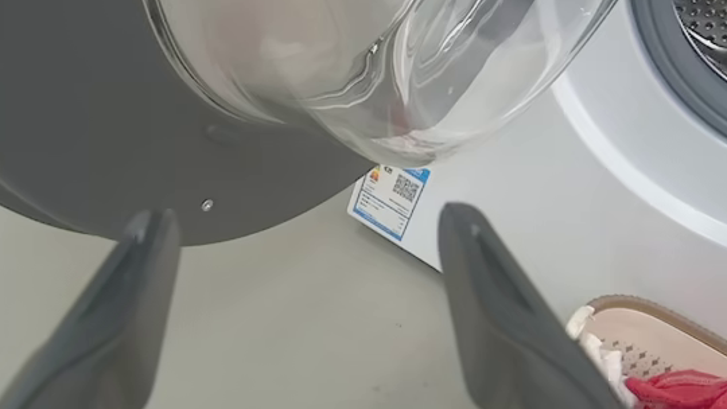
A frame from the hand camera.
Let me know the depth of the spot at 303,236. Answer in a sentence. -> From the lens, the spot at 303,236 is about 72.1 cm away.
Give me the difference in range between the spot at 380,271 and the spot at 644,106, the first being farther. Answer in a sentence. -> The front-to-back separation from the spot at 644,106 back to the spot at 380,271 is 13.8 cm.
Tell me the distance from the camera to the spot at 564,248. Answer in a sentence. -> Looking through the camera, the spot at 564,248 is about 70.6 cm away.
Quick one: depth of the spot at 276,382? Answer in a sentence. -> The camera depth at the spot at 276,382 is 59.6 cm.
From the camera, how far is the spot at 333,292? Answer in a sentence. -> The distance between the lens and the spot at 333,292 is 68.4 cm.
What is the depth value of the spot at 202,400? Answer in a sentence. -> The image puts the spot at 202,400 at a depth of 56.0 cm.
